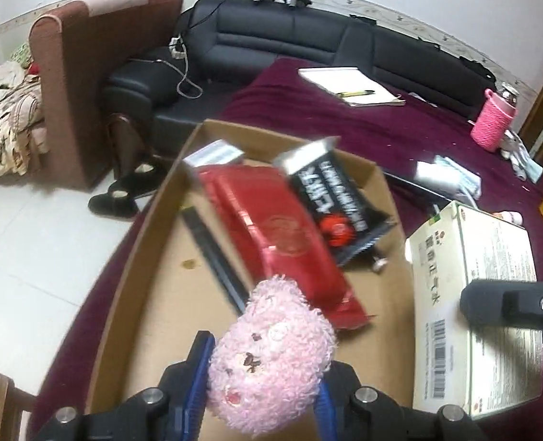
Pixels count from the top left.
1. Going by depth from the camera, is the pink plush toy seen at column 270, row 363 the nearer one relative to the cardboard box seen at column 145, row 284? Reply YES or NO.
YES
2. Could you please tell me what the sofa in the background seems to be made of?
The sofa seems to be covered in leather or a leather-like material.
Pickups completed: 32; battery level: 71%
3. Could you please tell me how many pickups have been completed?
32 pickups
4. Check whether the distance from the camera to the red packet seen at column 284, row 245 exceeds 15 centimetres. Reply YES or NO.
YES
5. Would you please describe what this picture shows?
A gripper holds a fuzzy pink object over an open tan box containing a few packets and a long black item, with a dark sofa in the background.
